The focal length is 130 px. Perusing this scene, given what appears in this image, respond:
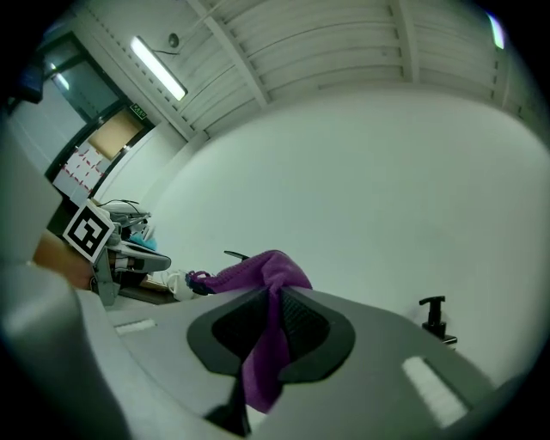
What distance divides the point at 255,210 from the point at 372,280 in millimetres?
389

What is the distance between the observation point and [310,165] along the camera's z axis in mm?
451

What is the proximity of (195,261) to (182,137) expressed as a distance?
8.755 ft

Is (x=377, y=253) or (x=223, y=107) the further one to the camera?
(x=223, y=107)

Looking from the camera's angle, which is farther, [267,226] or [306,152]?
[306,152]

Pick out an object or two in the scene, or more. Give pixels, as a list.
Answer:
- cloth (272,354)

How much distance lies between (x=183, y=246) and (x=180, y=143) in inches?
95.32

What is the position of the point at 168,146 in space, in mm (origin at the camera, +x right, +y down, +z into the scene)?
(-1888, -1274, 1717)

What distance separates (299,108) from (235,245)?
3.823ft

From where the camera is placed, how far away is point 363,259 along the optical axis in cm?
23.2

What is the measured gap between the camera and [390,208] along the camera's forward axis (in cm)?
24.9

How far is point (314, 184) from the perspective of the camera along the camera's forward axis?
1.293 feet

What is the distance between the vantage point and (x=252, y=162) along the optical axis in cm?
66.4

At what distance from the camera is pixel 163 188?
148.4 cm

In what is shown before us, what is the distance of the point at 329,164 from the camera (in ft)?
1.349

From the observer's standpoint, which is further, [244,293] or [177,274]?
[177,274]

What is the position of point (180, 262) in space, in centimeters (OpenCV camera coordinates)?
(-42.9, 19.7, 49.7)

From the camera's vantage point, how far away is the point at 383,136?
36.3 cm
